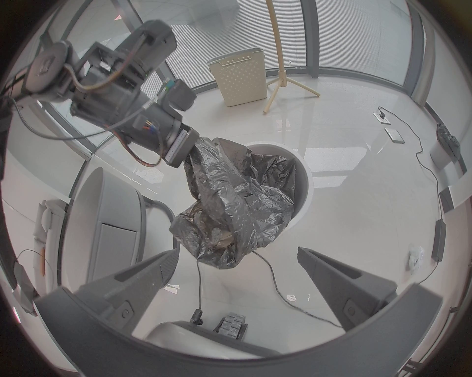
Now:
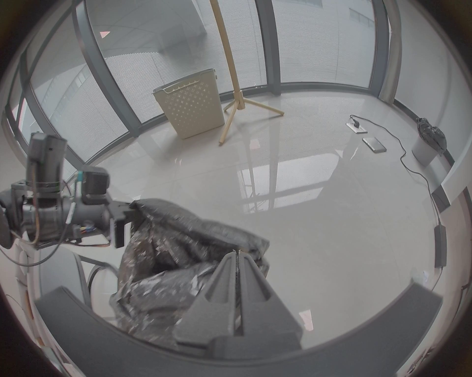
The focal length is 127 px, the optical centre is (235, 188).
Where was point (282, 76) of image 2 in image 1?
[321, 60]
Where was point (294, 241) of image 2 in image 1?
[318, 188]
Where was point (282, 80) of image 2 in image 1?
[321, 64]
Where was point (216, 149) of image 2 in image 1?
[260, 117]
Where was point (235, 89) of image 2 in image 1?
[280, 69]
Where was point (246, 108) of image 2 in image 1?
[288, 86]
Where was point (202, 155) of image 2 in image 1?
[248, 121]
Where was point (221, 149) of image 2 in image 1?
[265, 118]
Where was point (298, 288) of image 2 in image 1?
[317, 222]
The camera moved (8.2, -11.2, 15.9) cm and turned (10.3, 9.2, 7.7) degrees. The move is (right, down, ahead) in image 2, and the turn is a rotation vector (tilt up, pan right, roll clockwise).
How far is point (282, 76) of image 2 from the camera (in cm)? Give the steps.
Match in image 1: (321, 60)
Lens distortion: too large to triangulate
Estimated depth ≈ 92.6 cm
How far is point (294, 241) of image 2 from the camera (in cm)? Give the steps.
Match in image 1: (318, 188)
Lens distortion: too large to triangulate
Estimated depth ≈ 34.3 cm
